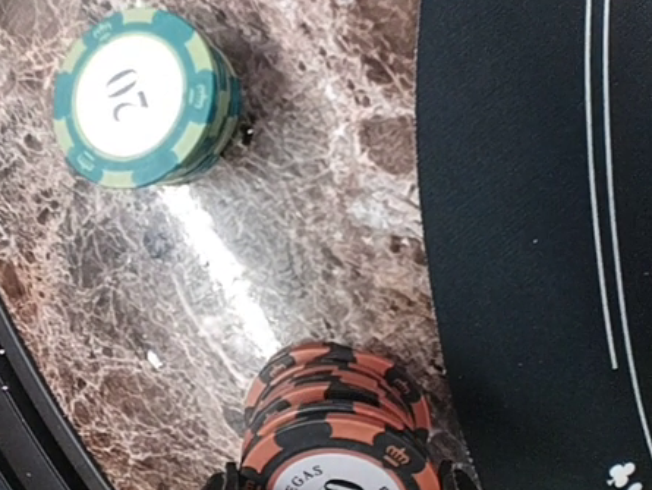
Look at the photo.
Could you estimate how far pixel (298, 339) is from the camera (millimeters)? Digits only.
=> 129
Which one is closer to the lens, pixel (87, 138) or pixel (617, 454), in this image?
=> pixel (87, 138)
Along the viewing direction, how far away is pixel (276, 326) (millimeters)? Digits only.
=> 129
Camera distance of pixel (645, 320) (millimeters)? Digits only.
=> 116
Camera-wise, pixel (101, 195) or pixel (349, 458), which is closer?
=> pixel (349, 458)
